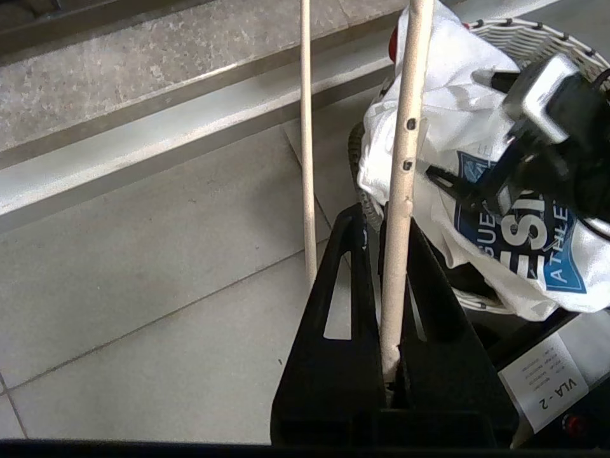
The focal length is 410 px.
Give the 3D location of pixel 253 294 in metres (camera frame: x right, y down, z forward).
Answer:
(-0.094, 0.120, 0.766)

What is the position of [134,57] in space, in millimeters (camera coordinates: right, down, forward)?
(-203, -205, 513)

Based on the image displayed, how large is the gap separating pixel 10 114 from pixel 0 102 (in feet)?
0.054

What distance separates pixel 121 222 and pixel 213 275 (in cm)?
18.6

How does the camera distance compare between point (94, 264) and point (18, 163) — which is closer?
point (18, 163)

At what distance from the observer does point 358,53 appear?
2.136ft

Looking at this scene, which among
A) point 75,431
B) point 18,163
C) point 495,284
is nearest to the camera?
point 495,284

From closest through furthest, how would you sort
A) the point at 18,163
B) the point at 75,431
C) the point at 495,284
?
the point at 495,284 → the point at 18,163 → the point at 75,431

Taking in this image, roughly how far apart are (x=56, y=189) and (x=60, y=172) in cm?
4.6

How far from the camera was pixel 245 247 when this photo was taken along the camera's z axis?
0.774 meters

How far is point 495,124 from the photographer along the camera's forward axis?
16.67 inches

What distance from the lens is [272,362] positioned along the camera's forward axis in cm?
75.7

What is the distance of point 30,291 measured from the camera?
0.729 metres

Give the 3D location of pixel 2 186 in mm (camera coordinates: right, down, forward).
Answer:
(-428, -60, 619)

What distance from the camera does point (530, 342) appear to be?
1.788 ft

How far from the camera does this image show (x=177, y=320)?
74.8 cm

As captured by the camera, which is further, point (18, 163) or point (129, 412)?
point (129, 412)

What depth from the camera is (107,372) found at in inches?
28.66

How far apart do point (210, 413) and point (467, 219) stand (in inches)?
22.75

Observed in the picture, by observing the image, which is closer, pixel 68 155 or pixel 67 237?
pixel 68 155

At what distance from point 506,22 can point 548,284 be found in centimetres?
33.3

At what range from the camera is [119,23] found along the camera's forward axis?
50.3cm

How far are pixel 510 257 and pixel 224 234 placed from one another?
0.519 metres
